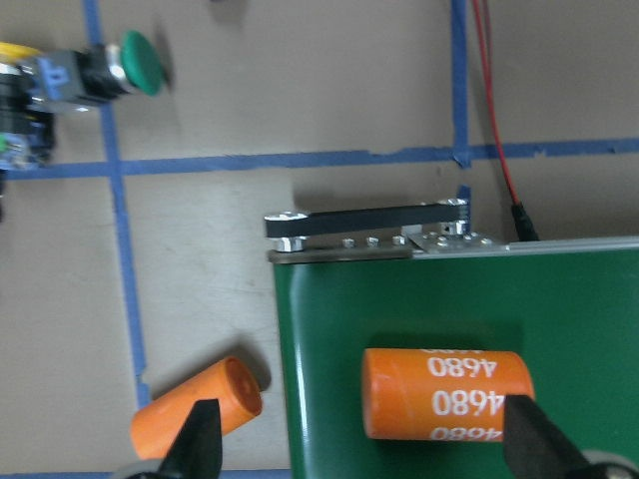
How far left or right should I steer the arm to line up with the green button at column 141, row 62?
A. right by 121 millimeters
B. left by 121 millimeters
B

fingertips to the green button at column 141, row 62, forward component along the tool axis only?
A. 1318 millimeters
B. 133 millimeters
C. 613 millimeters
D. 285 millimeters
B

